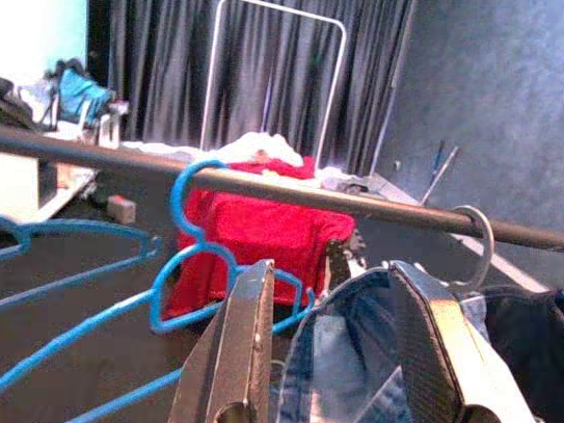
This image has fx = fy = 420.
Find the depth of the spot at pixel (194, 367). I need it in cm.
About 7.5cm.
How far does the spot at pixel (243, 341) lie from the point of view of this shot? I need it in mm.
74mm, roughly.
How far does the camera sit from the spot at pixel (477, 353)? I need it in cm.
That's 7.1cm.
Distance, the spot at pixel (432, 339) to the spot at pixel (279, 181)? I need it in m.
I get 0.221m.
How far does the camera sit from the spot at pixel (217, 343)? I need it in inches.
Estimated at 3.0in.
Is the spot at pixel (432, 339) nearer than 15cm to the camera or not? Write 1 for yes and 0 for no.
1
